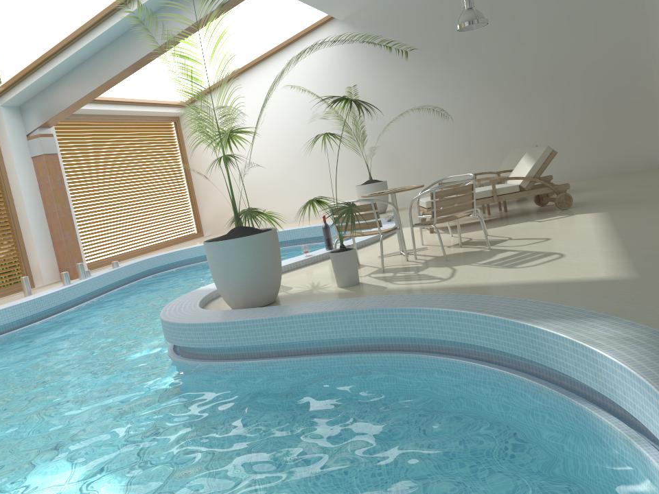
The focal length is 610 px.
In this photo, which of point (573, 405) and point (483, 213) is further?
point (483, 213)

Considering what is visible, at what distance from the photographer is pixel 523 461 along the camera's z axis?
252 centimetres

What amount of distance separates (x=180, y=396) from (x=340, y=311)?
1245 millimetres

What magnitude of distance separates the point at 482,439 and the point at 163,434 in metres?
1.82

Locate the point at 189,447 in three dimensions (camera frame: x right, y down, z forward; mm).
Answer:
(-750, 1078, 3253)

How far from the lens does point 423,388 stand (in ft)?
11.4

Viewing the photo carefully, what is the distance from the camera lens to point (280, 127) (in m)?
14.0

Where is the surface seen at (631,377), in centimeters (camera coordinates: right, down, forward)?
(119, 51, 241)

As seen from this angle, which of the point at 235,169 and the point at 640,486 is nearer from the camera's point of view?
the point at 640,486

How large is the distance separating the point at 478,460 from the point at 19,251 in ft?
31.6

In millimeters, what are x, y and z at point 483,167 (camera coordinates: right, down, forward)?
(3174, -1633, 12590)

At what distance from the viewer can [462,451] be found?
2688 mm

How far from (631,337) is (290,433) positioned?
173 cm

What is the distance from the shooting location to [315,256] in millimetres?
7356

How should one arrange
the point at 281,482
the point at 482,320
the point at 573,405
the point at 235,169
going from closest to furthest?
1. the point at 281,482
2. the point at 573,405
3. the point at 482,320
4. the point at 235,169

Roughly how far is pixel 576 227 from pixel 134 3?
22.0 feet

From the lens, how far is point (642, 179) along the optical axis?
32.6 ft

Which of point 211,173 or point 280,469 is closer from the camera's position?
point 280,469

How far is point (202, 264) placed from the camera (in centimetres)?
1158

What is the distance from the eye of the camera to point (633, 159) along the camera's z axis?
11.6 m

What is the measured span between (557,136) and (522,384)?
9783 mm

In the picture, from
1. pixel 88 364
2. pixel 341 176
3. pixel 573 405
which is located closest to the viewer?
pixel 573 405

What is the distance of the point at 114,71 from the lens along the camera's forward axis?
9465 millimetres
